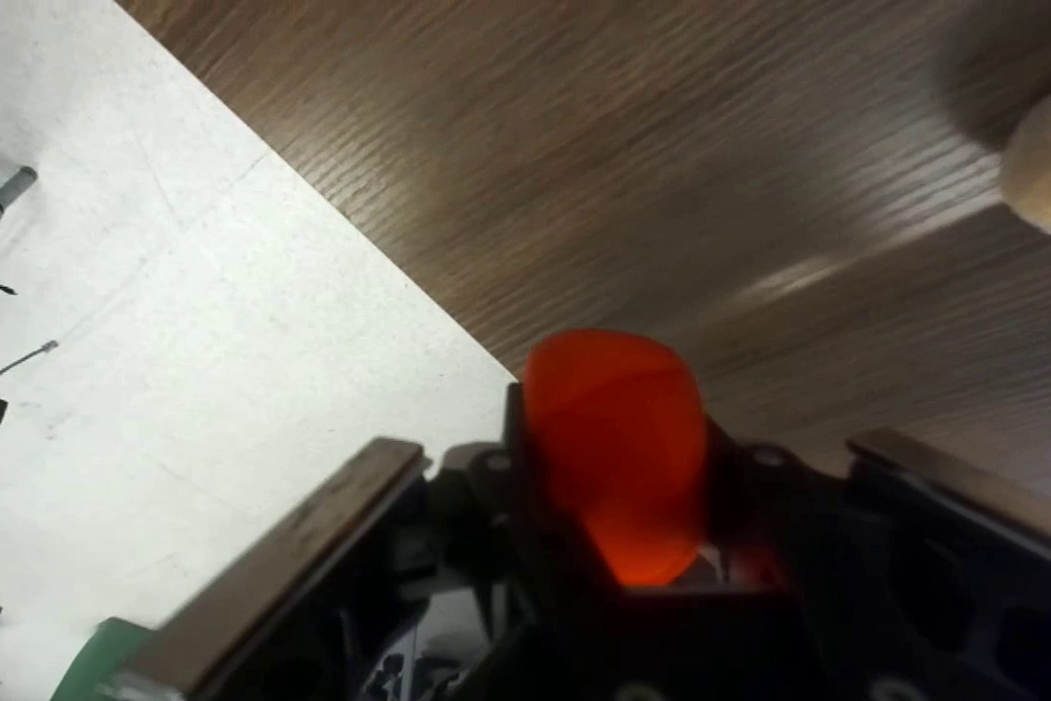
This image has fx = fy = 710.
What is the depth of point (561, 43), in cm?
16.5
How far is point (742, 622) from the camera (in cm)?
8.7
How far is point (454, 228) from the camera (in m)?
0.205
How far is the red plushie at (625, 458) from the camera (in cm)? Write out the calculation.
Real size ≈ 3.3 cm
Edge pixels: (539, 458), (707, 458)
Apparent size = 707 − 539 = 168 px
Distance from the camera = focal length × real size ÷ apparent size = 710 × 3.3 ÷ 168 = 13.9 cm
